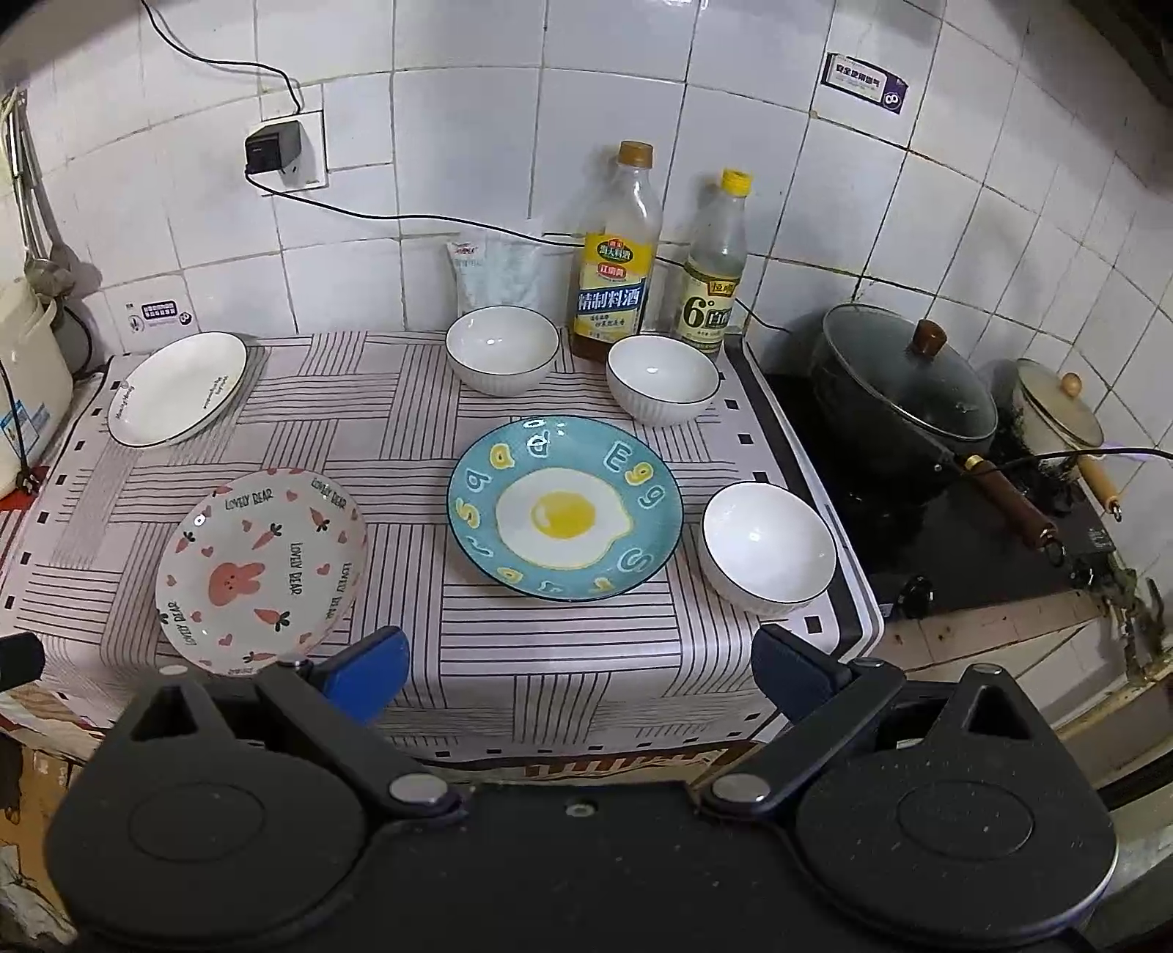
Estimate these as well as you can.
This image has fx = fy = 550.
- A tally swapped the sizes of the two items. Which item, the black plug or the small ribbed bowl at (657, 378), did it record as the small one?
- The small ribbed bowl.
- If the black plug were laid flat and centered on top of the egg plate at (564, 507), would it overhang the edges?
- No.
- Imagine wiping the image blank with a sideways stroke beginning at the left border. Does the black plug vanish ahead of the centre point?
- Yes.
